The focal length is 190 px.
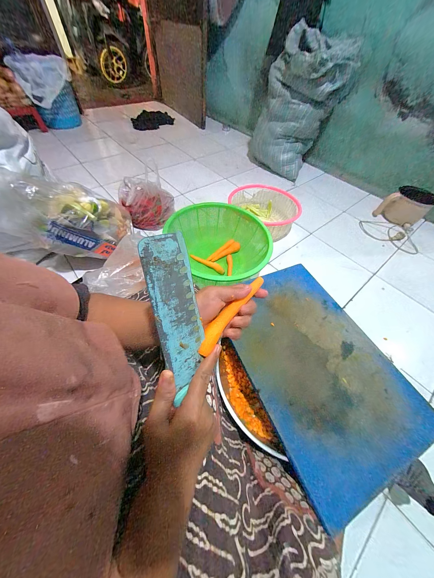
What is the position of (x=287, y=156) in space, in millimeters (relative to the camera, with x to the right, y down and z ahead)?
(403, -762, 1112)

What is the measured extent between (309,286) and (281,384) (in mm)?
293

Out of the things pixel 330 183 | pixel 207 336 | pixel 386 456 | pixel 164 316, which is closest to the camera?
pixel 164 316

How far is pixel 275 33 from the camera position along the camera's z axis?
109.2 centimetres

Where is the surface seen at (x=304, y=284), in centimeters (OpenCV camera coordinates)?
(25.5, -1.3, 56.7)

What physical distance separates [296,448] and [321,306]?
333mm

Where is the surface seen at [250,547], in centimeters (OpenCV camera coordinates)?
(4.8, 37.3, 28.0)

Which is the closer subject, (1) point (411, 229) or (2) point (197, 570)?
(2) point (197, 570)

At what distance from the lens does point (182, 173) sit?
3.870ft

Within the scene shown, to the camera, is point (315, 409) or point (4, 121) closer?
point (315, 409)

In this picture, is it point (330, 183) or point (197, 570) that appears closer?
point (197, 570)

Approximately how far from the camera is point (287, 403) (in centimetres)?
39.1

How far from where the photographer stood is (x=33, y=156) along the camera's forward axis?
1.915 feet

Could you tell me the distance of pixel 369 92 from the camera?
90.3cm

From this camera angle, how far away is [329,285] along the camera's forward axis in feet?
2.48

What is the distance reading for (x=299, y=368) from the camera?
0.43m

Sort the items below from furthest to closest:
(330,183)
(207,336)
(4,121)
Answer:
(330,183) → (4,121) → (207,336)

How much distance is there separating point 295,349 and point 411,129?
124.3 centimetres

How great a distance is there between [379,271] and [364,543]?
79.5 cm

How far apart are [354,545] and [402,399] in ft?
0.99

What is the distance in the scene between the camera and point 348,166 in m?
1.16

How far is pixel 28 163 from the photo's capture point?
1.867 feet

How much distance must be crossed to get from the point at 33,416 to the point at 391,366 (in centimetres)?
63.6
